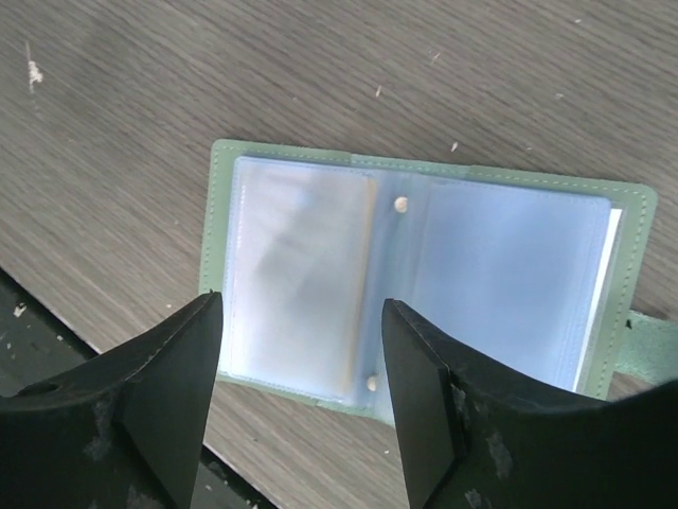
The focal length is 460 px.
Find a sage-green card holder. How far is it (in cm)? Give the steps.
Pixel: (504, 248)
Endpoints: (201, 271), (653, 318)
Size in pixels = √((653 − 201)² + (318 − 271)²) = 454 px
True size ≈ 17.1 cm
Distance = focal length × true size ÷ size in pixels = 460 × 17.1 ÷ 454 = 17.3 cm
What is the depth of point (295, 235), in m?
0.181
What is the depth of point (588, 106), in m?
0.151
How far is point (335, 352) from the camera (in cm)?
18.4
